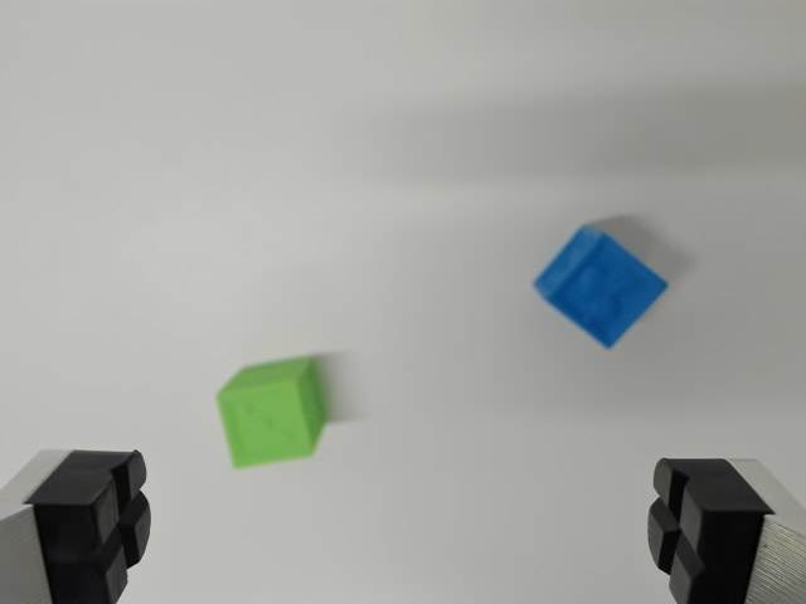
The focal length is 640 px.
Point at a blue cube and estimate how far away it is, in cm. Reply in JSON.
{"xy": [601, 285], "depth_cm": 39.9}
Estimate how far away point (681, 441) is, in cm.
47.1
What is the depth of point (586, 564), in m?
0.494
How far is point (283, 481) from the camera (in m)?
0.490
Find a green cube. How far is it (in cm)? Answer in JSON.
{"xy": [271, 413], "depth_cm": 42.3}
